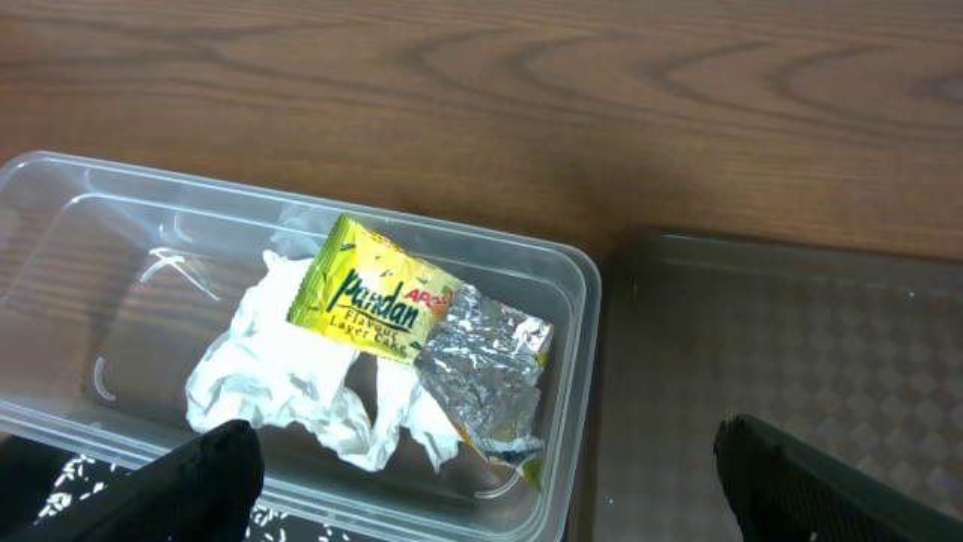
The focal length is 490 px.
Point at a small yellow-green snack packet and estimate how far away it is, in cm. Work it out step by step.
Pixel: (372, 300)
Opposite edges: (311, 265), (427, 330)
Span in the image = sqrt((427 - 311)^2 + (330 - 265)^2) = 133 px
Actual span: about 6.4 cm
Distance = focal length * actual span / span in the image = 490 * 6.4 / 133 = 23.6 cm
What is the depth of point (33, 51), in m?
0.438
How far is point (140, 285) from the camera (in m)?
0.339
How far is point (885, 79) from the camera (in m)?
0.368
